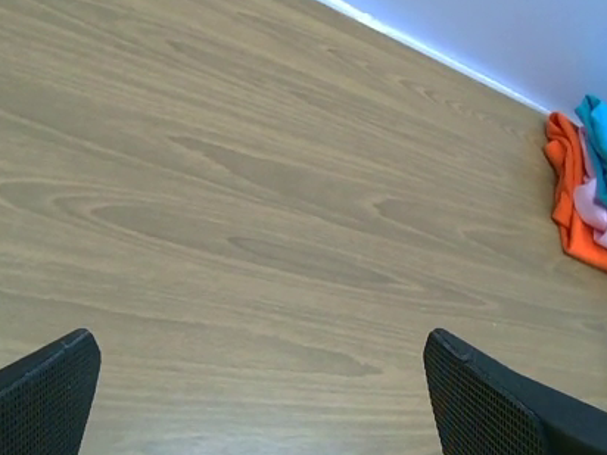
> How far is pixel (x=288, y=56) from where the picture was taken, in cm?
Roughly 54.4 centimetres.
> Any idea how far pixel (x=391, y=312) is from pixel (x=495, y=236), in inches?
Estimated: 7.4 inches.
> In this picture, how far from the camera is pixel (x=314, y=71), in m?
Somewhere near 0.554 metres.
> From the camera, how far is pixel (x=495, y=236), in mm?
About 593 millimetres.
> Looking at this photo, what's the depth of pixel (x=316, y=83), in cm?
Roughly 54.7 centimetres.
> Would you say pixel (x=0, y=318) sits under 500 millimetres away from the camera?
yes
